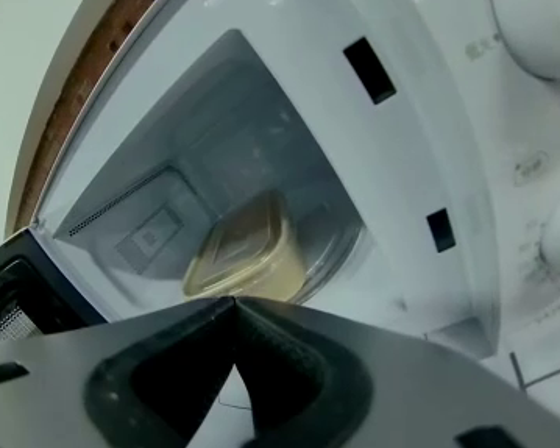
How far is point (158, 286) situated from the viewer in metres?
0.319

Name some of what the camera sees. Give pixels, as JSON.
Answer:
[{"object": "yellowish food container", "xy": [241, 244]}]

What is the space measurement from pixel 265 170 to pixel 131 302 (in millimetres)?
283

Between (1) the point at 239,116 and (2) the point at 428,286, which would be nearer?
(2) the point at 428,286

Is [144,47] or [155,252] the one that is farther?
[155,252]

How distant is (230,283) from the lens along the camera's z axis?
0.181 m

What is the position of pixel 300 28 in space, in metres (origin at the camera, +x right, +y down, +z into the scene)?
(0.010, -0.070, 0.069)

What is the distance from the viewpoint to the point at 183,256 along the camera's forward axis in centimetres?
37.4

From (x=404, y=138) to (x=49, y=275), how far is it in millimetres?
329

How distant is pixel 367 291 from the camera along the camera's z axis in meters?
0.172

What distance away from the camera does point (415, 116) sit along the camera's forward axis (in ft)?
0.263

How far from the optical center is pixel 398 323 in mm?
149

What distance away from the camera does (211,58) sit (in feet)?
0.271

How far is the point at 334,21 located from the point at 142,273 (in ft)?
1.178

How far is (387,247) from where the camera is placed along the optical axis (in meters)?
0.117

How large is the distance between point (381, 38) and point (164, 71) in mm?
90

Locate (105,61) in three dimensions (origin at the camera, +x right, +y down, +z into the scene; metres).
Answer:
(-0.506, -0.476, 0.471)

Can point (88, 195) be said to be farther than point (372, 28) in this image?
Yes
